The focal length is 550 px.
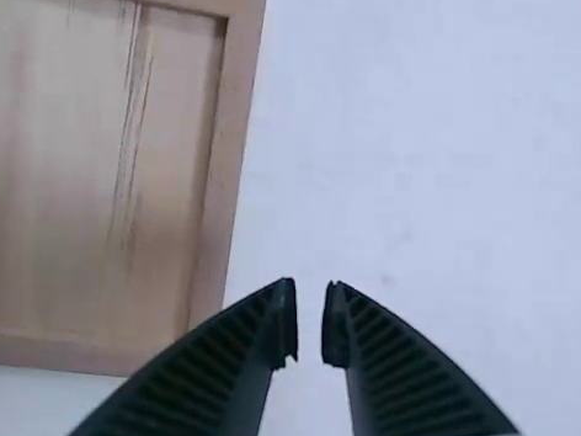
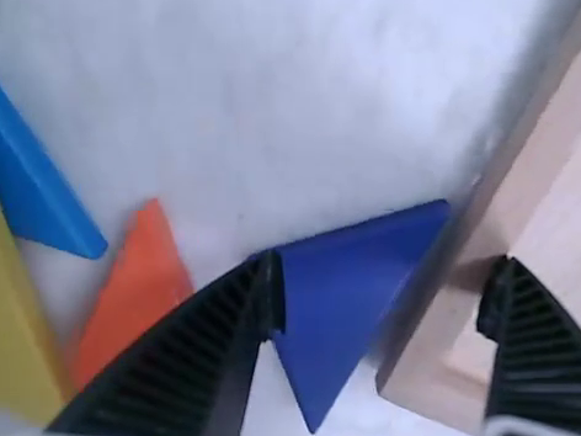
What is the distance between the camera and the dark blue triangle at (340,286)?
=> Roughly 0.127m.
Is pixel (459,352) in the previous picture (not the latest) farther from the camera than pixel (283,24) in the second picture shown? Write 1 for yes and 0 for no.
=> 1
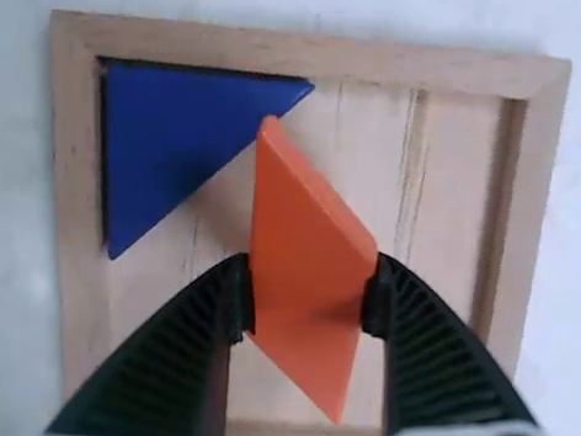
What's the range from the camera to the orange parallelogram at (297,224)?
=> Roughly 0.118m.
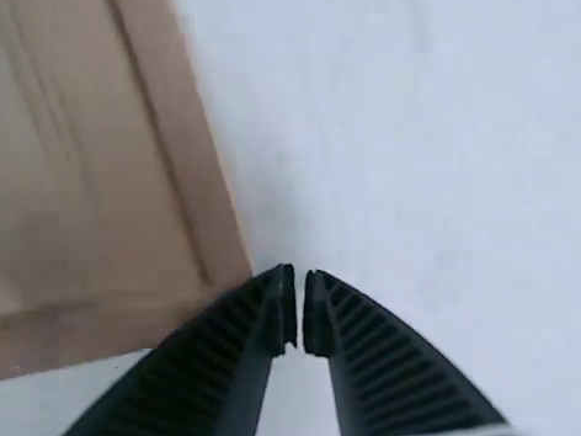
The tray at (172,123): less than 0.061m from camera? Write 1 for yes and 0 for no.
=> 0
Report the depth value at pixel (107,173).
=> Roughly 0.121m.
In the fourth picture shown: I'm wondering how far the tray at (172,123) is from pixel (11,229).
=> Roughly 0.042m.
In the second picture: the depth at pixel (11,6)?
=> Roughly 0.121m.
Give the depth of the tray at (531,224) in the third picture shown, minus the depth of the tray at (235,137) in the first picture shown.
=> -0.028m.
